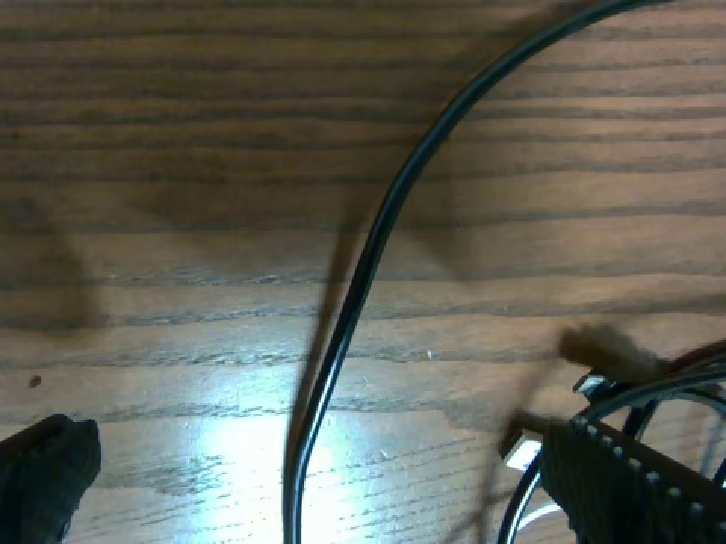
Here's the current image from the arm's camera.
Question: What's the distance from my viewpoint to the white plug at (x=525, y=448)?
Answer: Along the camera's viewing axis, the white plug at (x=525, y=448) is 14.8 centimeters out.

Question: What's the distance from my viewpoint to pixel (x=0, y=500)?
Answer: Along the camera's viewing axis, pixel (x=0, y=500) is 6.9 centimeters out.

Question: What's the distance from my viewpoint to pixel (x=691, y=337)?
Answer: Along the camera's viewing axis, pixel (x=691, y=337) is 15.9 centimeters out.

Question: What's the distance from my viewpoint to pixel (x=664, y=165)?
Answer: Along the camera's viewing axis, pixel (x=664, y=165) is 14.2 centimeters out.

Question: What's the distance from my viewpoint to pixel (x=530, y=274)?
Answer: Along the camera's viewing axis, pixel (x=530, y=274) is 13.8 centimeters out.

Question: What's the distance from my viewpoint to pixel (x=192, y=428)?
Answer: Along the camera's viewing axis, pixel (x=192, y=428) is 12.2 centimeters out.

